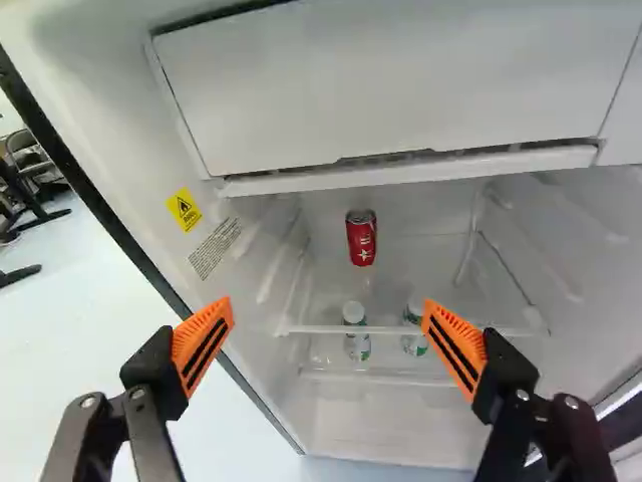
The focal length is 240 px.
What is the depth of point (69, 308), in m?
1.145
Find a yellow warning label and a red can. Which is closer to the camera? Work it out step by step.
Yellow warning label: at (186, 208), depth: about 21.8 cm
Red can: at (360, 238), depth: about 43.9 cm
Comparison: 21.8 < 43.9
Answer: yellow warning label
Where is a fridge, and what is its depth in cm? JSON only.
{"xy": [120, 131], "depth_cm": 16.1}
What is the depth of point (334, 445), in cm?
56.8
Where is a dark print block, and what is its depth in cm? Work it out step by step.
Pixel: (214, 249)
Edge pixels: (207, 235), (225, 253)
Size in pixels = sqrt((225 - 207)^2 + (253 - 235)^2) = 25 px
Physical size: about 2.8 cm
Distance = focal length * physical size / size in pixels = 240 * 2.8 / 25 = 26.9 cm
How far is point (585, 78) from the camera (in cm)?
15.8
